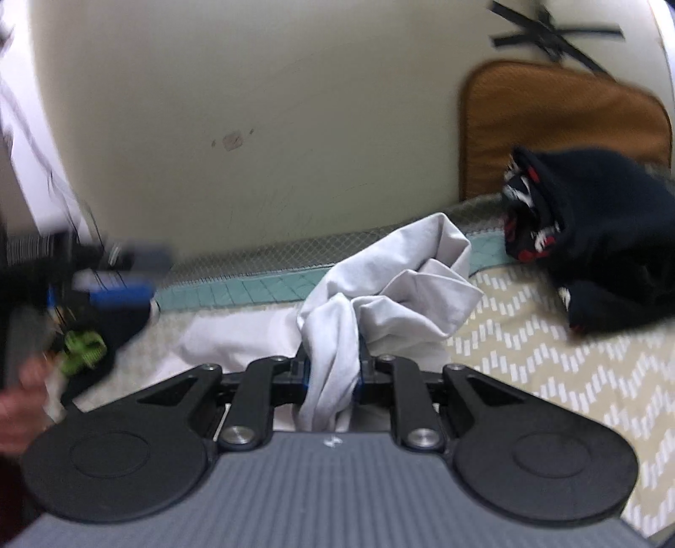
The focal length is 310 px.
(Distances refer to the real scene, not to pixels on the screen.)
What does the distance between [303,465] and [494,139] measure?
0.43 meters

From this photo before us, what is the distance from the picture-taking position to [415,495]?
0.144ft

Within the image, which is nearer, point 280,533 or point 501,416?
point 280,533

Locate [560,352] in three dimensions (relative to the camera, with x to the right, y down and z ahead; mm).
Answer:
(179, 58, 202)

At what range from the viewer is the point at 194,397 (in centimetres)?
7.0

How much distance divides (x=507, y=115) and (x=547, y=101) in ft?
0.21

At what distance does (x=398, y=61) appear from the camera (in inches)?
12.73

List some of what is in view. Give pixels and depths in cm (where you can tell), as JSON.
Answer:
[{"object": "wall", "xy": [252, 105]}, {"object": "dark garment", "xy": [598, 235]}, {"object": "bedspread", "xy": [548, 362], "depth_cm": 20.1}]

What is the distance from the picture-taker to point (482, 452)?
51mm

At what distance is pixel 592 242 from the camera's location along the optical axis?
19.6cm

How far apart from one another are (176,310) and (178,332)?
0.07 m

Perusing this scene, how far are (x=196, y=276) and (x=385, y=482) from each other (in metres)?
0.54

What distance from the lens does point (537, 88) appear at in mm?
283

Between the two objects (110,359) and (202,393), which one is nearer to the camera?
(202,393)

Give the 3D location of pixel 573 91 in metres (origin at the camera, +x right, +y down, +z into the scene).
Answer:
(0.304, -0.244, 0.263)

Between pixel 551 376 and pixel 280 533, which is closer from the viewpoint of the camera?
pixel 280 533

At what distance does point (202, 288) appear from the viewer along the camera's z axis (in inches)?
19.01

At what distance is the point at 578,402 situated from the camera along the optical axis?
0.16 m
